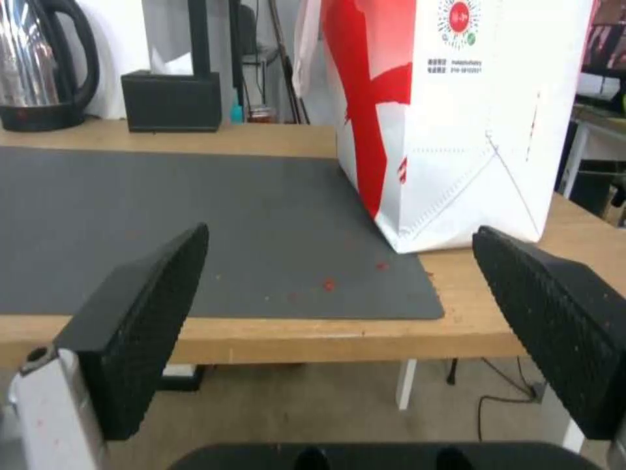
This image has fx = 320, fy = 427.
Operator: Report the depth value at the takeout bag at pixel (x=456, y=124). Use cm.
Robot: About 31.1 cm
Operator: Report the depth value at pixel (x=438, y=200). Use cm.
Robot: About 32.6 cm
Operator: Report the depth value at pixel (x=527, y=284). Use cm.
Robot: About 9.1 cm
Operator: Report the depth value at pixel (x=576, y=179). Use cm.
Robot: About 134.0 cm
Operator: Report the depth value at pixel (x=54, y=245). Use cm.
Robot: About 32.2 cm
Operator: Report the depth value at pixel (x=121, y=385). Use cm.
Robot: About 7.0 cm
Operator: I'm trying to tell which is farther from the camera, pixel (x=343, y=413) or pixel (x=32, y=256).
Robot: Pixel (x=343, y=413)
